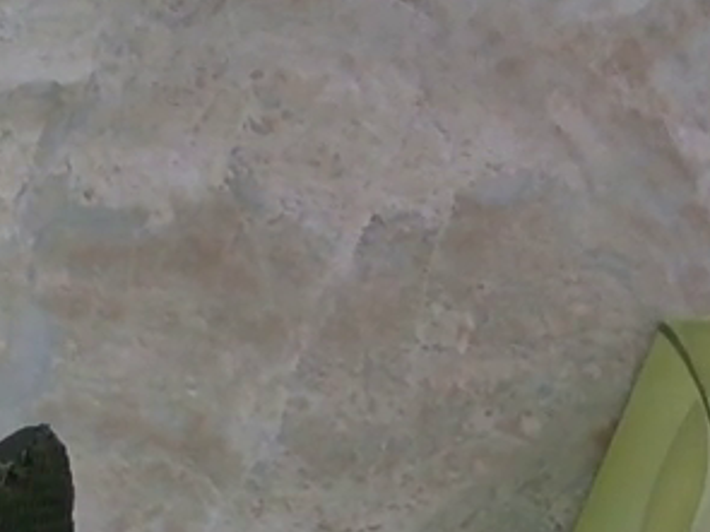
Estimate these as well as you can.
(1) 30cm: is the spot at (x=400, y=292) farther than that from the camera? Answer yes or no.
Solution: no
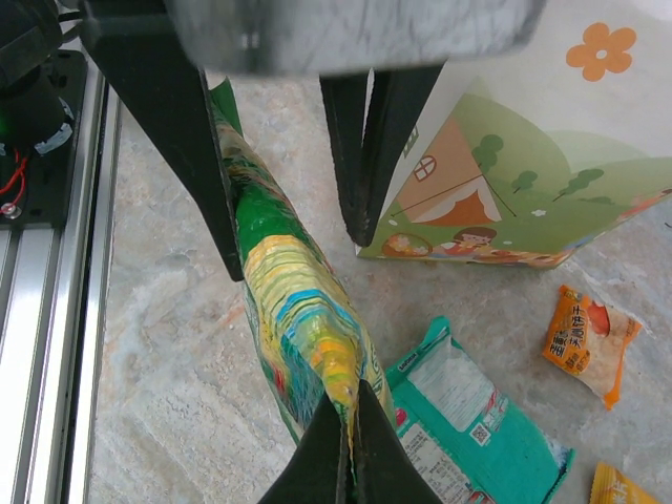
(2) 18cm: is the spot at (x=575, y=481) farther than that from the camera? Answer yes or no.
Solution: yes
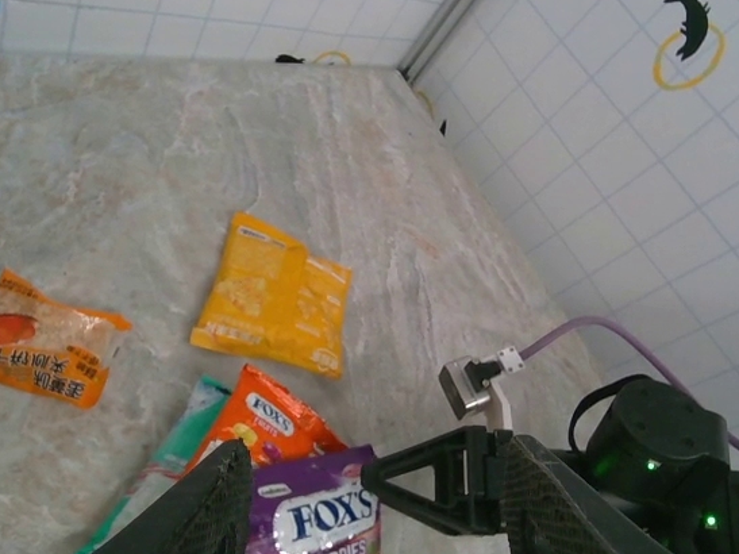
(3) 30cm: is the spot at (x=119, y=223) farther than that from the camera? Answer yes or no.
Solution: yes
